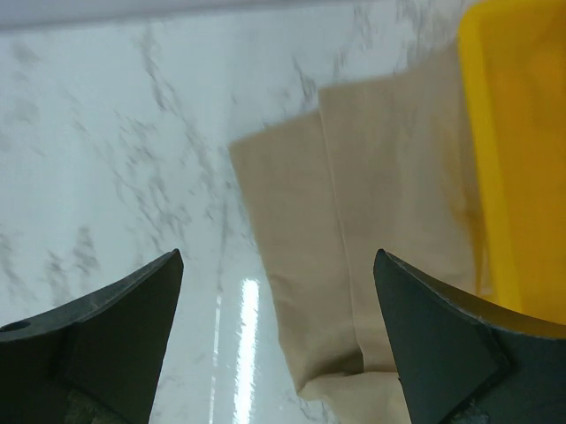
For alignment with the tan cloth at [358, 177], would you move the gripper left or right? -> right
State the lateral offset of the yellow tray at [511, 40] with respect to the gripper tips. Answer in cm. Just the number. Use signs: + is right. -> 16.9
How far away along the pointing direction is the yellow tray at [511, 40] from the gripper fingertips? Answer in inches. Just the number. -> 6.8
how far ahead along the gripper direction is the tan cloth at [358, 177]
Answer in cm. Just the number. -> 13.1
